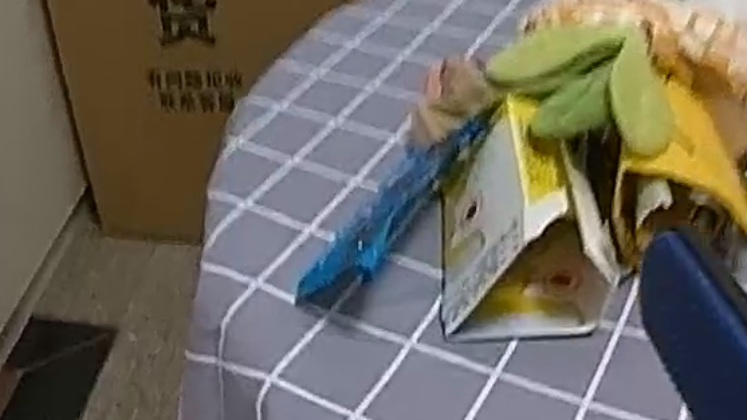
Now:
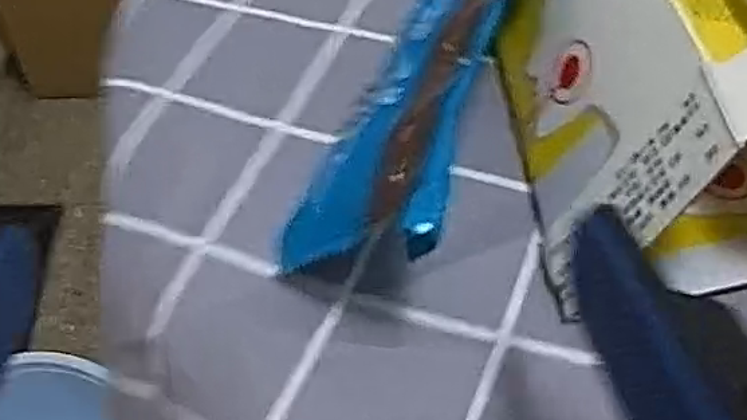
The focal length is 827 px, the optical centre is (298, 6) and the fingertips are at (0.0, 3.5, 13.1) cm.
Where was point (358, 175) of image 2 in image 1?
[344, 247]
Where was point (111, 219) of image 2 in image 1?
[206, 267]
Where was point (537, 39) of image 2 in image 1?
[462, 193]
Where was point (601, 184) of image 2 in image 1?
[470, 268]
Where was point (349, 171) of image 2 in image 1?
[336, 252]
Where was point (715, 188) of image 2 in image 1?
[548, 284]
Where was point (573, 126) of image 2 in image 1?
[466, 240]
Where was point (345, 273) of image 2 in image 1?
[331, 303]
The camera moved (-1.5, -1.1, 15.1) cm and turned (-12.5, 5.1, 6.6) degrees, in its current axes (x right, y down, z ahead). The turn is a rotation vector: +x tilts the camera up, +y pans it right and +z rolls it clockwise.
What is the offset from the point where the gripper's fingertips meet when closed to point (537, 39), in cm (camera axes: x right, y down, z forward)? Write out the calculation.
Match in image 1: (462, 193)
Lens distortion: small
With the camera's turn undone = (462, 193) rotated by (12.5, -5.1, -6.6) degrees = (393, -7)
Parallax in x = 393 - 537 = -144 px
Pixels from centre = 393 - 298 = 95 px
Depth = (focal length · move right - pixels from centre · move ahead) / parallax = (827 · (-1.5) - 95 · 15.1) / (-144) = (-1240.5 - 1434.5) / (-144) = -2675 / (-144) = 18.6 cm
Right of the camera ≈ 5.5 cm
Down from the camera ≈ 0.8 cm
Offset = (right, down, depth) - fingertips = (5.5, 0.8, 18.6) - (0.0, 3.5, 13.1) = (5.5, -2.7, 5.5) cm
Between the fingers? no
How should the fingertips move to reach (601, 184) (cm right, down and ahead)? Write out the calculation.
Match in image 1: (470, 268)
Lens distortion: large, but it has little effect on this depth
With the camera's turn undone = (470, 268) rotated by (12.5, -5.1, -6.6) degrees = (406, 61)
Parallax in x = 406 - 601 = -195 px
Pixels from centre = 406 - 298 = 108 px
Depth = (focal length · move right - pixels from centre · move ahead) / parallax = (827 · (-1.5) - 108 · 15.1) / (-195) = (-1240.5 - 1630.8) / (-195) = -2871.3 / (-195) = 14.7 cm
Right of the camera ≈ 5.8 cm
Down from the camera ≈ 3.4 cm
Offset = (right, down, depth) - fingertips = (5.8, 3.4, 14.7) - (0.0, 3.5, 13.1) = (5.8, -0.1, 1.6) cm
Between the fingers? no
